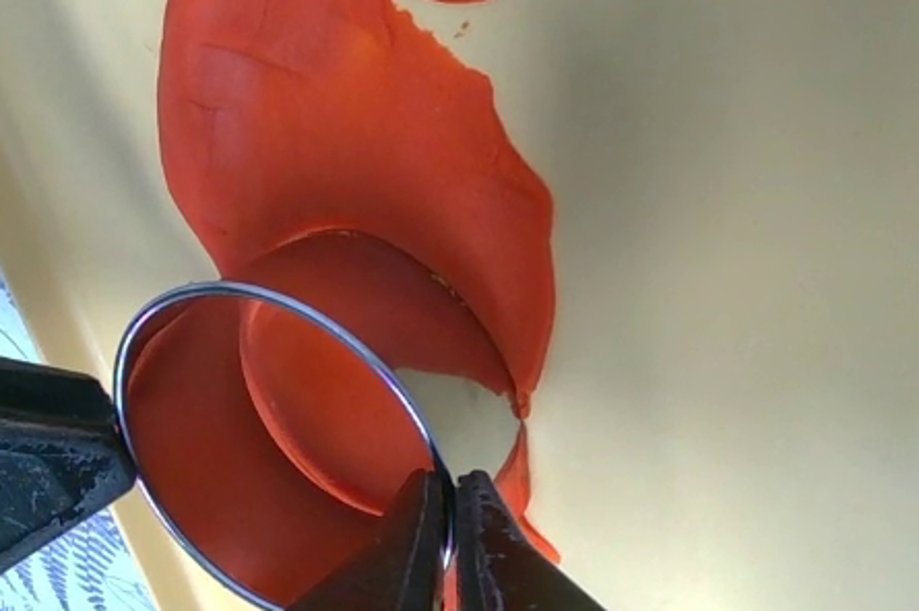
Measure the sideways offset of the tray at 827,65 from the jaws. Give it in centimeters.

Right by 5.1 cm.

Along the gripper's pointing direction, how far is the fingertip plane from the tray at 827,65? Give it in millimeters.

28 mm.

